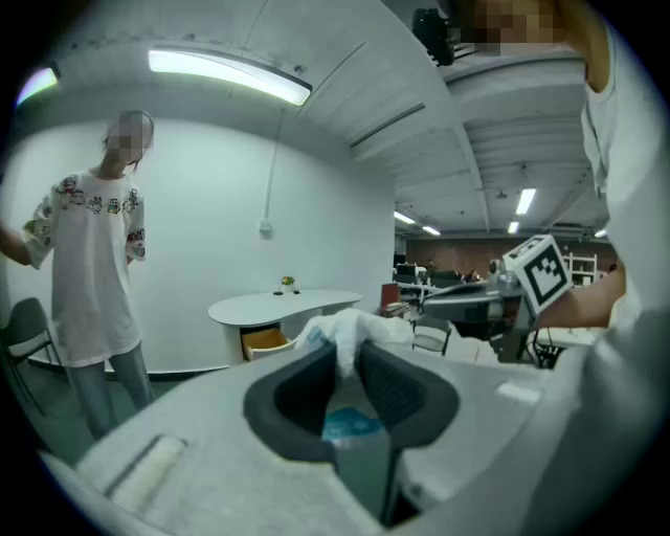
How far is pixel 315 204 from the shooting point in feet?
4.887

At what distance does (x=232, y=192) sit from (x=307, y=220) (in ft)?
2.252

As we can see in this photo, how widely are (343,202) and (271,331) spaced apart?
1471 millimetres

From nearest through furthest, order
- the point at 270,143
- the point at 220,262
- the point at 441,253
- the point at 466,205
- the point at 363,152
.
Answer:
1. the point at 220,262
2. the point at 270,143
3. the point at 363,152
4. the point at 466,205
5. the point at 441,253

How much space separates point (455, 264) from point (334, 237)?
5.260 metres

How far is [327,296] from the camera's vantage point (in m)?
1.286

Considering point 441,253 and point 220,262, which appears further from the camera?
point 441,253

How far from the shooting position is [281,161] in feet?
4.000

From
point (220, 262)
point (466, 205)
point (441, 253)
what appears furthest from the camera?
point (441, 253)

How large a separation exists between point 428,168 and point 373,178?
0.917 metres

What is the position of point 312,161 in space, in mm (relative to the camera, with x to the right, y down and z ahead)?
(-277, -1063, 1414)

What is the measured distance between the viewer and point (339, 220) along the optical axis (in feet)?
5.545

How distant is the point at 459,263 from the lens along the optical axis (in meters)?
4.793

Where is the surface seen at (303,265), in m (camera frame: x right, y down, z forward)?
(-0.346, -0.011, 1.462)

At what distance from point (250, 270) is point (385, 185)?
2.141 meters

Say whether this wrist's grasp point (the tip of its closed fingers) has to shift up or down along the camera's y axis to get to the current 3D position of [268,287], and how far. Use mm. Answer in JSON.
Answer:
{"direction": "down", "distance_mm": 124}

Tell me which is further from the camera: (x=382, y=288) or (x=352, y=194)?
(x=382, y=288)

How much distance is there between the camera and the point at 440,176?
2110 millimetres

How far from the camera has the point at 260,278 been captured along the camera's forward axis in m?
1.220

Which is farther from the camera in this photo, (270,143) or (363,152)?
(363,152)

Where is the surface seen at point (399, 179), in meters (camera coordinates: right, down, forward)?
(1.027, -1.506, 2.432)

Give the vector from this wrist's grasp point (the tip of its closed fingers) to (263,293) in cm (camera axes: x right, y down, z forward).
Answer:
(-64.0, 17.1, 110.8)

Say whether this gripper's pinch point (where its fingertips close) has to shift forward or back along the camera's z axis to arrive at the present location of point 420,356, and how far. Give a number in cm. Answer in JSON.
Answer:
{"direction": "back", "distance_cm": 3.7}

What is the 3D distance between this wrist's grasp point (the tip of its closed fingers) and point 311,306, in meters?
0.951

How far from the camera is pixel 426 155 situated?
170.3 centimetres

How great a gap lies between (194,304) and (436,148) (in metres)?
2.944

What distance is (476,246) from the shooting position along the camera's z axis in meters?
4.356
